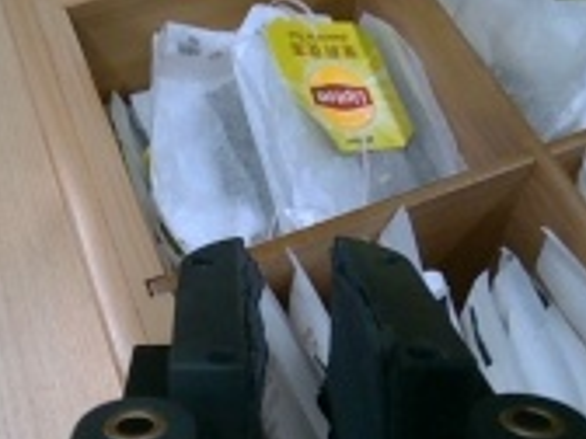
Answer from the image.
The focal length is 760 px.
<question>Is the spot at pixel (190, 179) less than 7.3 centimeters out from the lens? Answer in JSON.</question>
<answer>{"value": false}</answer>
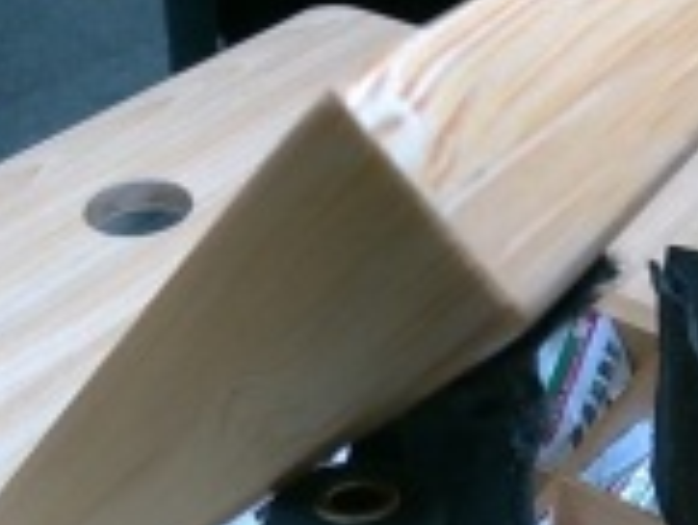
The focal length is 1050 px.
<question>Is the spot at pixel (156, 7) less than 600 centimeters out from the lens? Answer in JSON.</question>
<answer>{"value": true}</answer>
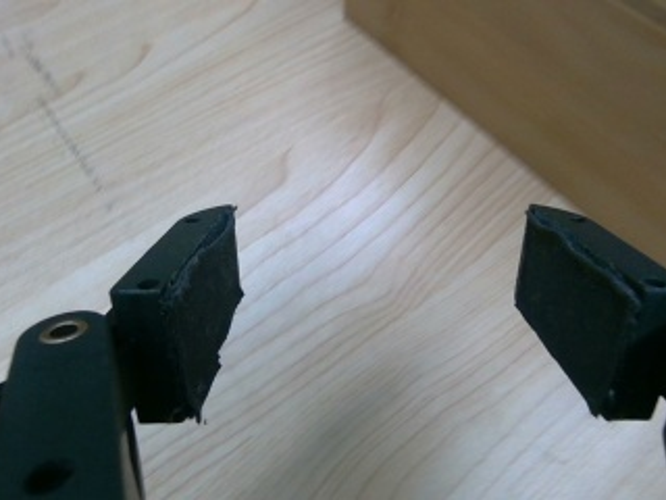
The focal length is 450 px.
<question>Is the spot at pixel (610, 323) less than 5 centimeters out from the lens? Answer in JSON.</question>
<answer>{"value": false}</answer>
